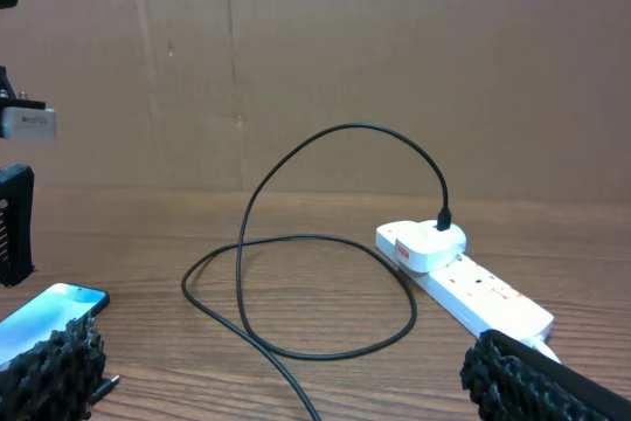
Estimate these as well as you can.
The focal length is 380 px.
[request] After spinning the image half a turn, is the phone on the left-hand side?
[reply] no
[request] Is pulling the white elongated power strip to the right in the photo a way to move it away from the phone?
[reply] yes
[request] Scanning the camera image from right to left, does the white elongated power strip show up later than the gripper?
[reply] no
